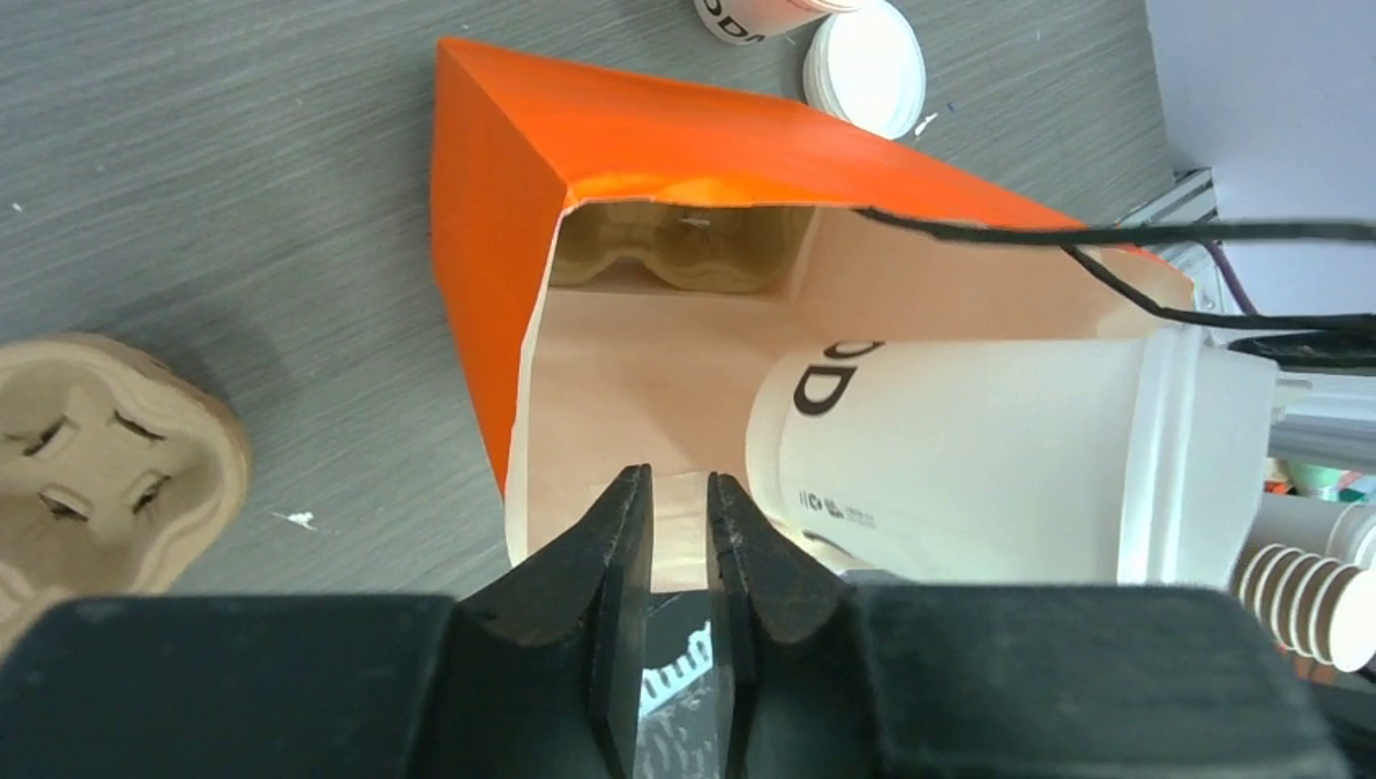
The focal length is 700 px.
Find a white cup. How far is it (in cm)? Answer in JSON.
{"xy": [987, 461], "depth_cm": 16.4}
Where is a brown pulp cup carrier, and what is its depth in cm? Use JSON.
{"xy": [122, 445], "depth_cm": 31.3}
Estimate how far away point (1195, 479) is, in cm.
13.5
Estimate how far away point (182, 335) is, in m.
0.345
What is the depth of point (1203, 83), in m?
0.642
